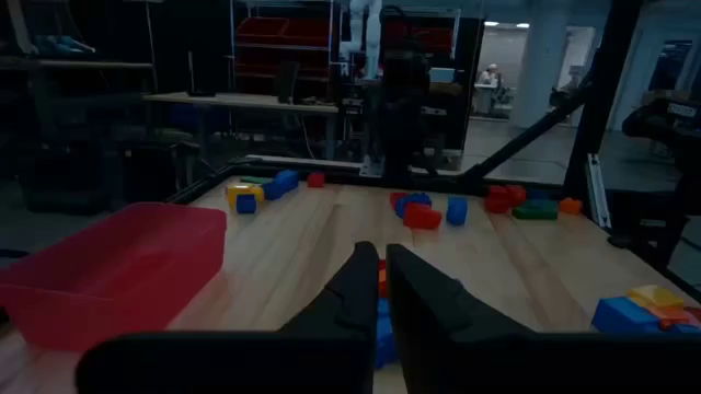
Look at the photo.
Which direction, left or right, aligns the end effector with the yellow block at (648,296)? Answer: right
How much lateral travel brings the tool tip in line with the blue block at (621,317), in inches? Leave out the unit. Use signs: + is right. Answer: 9.8
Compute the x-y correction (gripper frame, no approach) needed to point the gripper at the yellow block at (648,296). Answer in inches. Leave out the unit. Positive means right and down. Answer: (12.0, 6.6)
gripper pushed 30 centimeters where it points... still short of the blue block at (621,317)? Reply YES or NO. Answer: NO
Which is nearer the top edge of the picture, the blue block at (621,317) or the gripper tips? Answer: the gripper tips
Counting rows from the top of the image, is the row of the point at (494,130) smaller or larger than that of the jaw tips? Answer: smaller
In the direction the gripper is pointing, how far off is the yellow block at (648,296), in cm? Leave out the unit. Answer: 22.2
